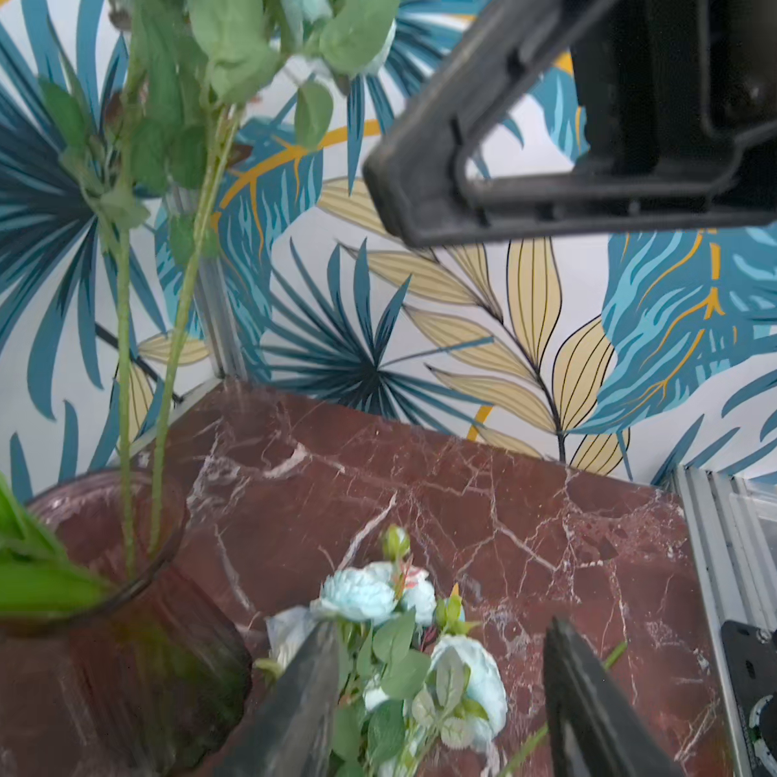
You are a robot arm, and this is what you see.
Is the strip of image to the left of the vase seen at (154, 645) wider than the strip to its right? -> no
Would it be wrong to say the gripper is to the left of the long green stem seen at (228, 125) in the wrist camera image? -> yes
